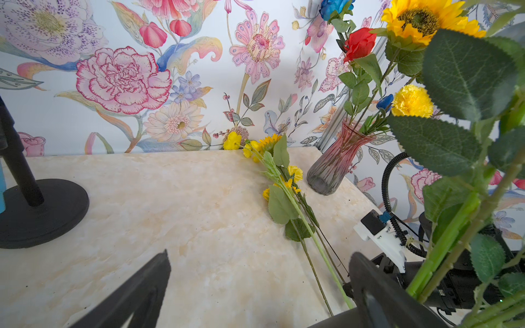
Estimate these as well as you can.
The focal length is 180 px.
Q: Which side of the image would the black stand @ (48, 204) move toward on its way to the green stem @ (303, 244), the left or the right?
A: Right.
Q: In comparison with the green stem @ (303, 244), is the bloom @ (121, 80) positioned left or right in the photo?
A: Left.
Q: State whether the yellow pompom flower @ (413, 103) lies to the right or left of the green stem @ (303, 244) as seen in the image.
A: Right.
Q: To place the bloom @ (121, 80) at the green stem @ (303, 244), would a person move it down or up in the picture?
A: Down.
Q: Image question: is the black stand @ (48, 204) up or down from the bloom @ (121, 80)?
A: Down.
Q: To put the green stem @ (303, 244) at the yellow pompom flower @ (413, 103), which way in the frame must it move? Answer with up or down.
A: Up.
